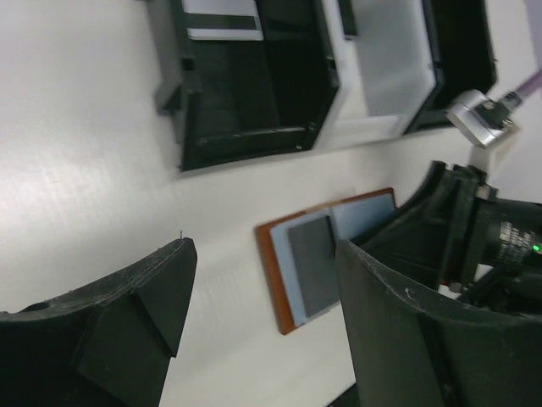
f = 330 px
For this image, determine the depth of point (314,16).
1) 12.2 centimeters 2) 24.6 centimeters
2) 24.6 centimeters
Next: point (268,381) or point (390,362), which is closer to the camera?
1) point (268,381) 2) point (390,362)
2) point (390,362)
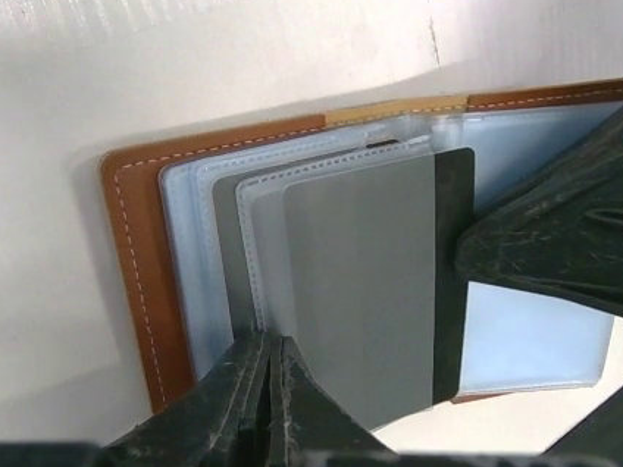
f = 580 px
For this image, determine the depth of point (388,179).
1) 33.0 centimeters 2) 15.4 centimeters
2) 15.4 centimeters
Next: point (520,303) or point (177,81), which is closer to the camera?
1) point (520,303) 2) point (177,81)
2) point (177,81)
